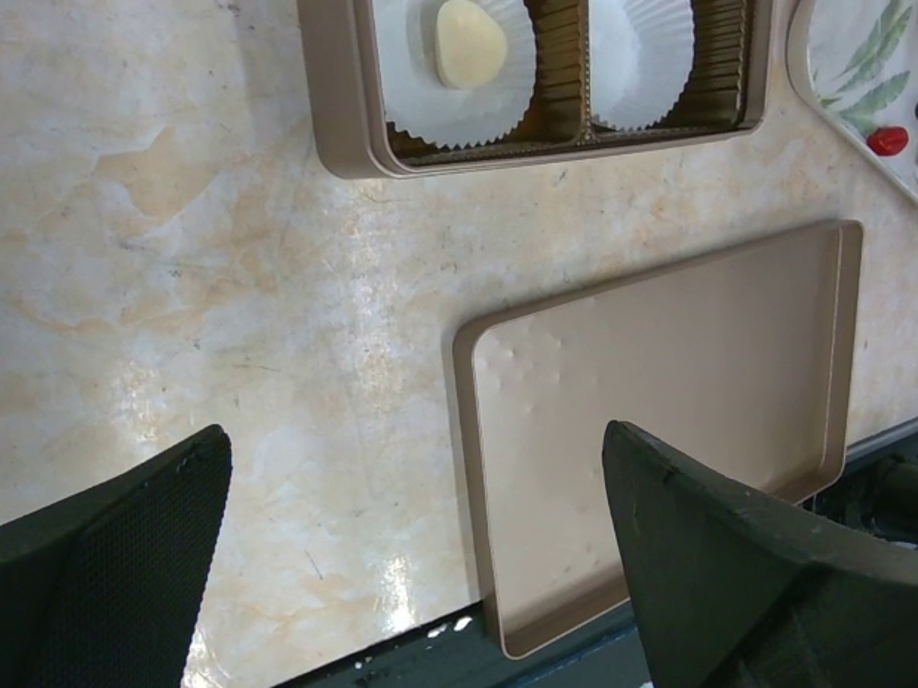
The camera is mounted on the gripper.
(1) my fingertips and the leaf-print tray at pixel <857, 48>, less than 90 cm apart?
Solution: Yes.
